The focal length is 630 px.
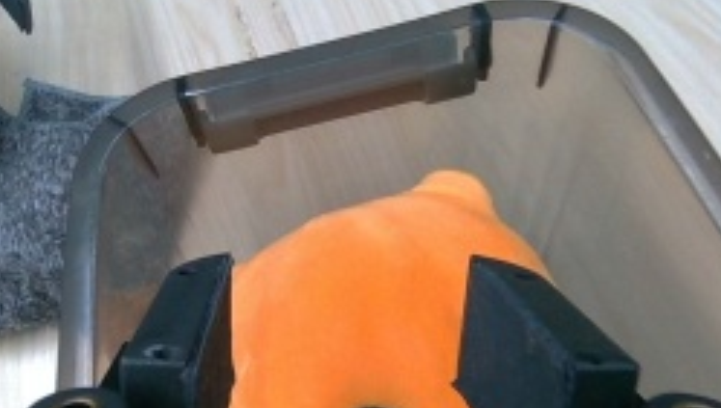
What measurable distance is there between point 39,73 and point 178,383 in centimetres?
39.8

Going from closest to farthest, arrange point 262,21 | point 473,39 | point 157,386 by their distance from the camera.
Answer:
point 157,386, point 473,39, point 262,21

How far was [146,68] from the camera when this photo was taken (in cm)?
39.4

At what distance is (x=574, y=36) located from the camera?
194 mm

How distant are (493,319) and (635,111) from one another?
0.353 feet

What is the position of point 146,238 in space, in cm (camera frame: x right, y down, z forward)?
(-6.7, 1.1, 19.0)

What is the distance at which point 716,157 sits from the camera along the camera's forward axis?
162 mm

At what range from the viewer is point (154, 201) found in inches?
7.92

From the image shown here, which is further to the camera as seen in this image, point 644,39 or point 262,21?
point 262,21

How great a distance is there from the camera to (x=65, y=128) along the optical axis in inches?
13.31

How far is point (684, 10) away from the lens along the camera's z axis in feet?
1.242

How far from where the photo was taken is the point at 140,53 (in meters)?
0.402

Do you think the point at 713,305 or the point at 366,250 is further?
the point at 366,250

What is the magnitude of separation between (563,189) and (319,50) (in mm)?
96

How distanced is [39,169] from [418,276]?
23.0 centimetres

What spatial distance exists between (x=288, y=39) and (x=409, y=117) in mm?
198

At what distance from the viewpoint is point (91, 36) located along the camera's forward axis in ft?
1.366

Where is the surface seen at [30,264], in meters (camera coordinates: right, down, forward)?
(-0.148, 0.027, 0.265)

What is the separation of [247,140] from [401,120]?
0.174 feet

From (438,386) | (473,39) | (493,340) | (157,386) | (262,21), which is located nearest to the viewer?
(157,386)

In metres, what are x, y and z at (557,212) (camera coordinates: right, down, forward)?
(0.069, 0.004, 0.234)

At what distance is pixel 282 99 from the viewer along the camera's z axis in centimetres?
20.5

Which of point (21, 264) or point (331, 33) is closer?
point (21, 264)
